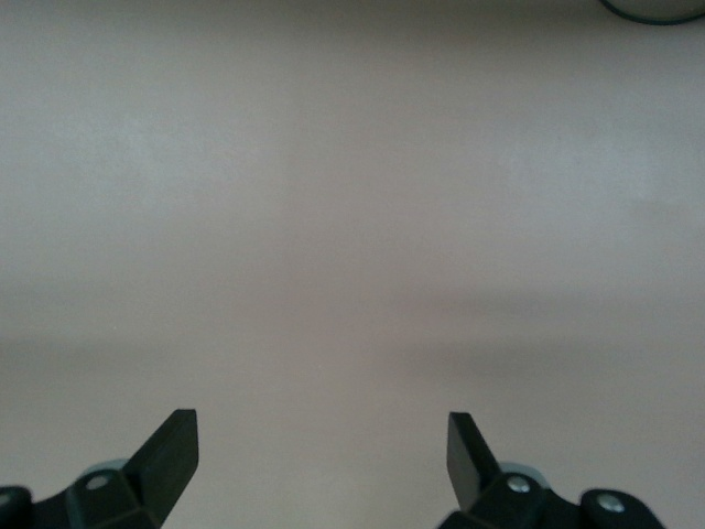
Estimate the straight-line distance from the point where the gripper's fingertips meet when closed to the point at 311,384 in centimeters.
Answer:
43.9

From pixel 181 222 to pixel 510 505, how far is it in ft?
1.755

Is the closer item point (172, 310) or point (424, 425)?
point (172, 310)

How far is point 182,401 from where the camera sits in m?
0.584

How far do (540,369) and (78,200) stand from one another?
659 mm

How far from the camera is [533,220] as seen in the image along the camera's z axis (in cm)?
56.8

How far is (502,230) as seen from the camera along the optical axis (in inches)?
22.39

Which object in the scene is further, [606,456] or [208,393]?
[606,456]

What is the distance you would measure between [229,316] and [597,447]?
22.12 inches

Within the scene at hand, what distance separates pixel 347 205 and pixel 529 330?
0.998 ft

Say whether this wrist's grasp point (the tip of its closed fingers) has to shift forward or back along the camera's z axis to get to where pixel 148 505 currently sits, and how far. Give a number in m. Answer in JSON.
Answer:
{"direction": "back", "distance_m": 0.048}

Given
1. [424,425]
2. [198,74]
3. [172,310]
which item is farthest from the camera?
[424,425]

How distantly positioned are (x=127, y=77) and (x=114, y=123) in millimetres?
59

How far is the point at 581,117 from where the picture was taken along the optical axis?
0.552 meters

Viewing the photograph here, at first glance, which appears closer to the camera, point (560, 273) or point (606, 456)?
point (560, 273)

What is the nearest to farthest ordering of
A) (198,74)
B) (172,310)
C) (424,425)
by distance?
1. (198,74)
2. (172,310)
3. (424,425)

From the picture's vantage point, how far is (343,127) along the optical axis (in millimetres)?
542

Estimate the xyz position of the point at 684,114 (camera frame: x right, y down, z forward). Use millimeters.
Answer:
(434, -201, 557)

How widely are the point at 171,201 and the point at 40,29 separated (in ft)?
0.822

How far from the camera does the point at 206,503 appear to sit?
60.6 cm

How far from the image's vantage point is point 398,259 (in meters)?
0.568

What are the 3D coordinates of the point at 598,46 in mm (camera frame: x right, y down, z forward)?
(311, -281, 540)

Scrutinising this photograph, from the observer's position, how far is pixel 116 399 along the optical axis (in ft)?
1.901

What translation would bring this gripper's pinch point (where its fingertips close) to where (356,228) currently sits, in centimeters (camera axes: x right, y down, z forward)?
(1.2, -10.9, 39.7)

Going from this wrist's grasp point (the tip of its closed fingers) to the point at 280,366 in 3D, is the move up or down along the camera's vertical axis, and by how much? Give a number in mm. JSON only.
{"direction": "down", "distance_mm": 77}

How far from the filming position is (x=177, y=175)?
54.2cm

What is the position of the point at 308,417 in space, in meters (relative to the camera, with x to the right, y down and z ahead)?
(-0.065, 0.211, 0.594)
